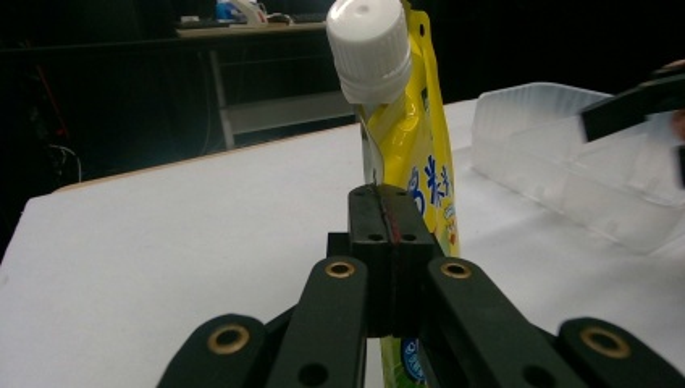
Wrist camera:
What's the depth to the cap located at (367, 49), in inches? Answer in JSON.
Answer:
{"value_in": 4.1}
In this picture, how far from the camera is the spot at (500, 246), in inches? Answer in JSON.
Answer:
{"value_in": 12.6}
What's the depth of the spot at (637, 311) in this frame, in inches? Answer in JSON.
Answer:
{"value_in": 10.1}
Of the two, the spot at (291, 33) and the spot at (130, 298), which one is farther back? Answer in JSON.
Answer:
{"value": "spot at (291, 33)"}
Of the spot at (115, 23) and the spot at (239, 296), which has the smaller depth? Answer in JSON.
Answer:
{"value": "spot at (239, 296)"}
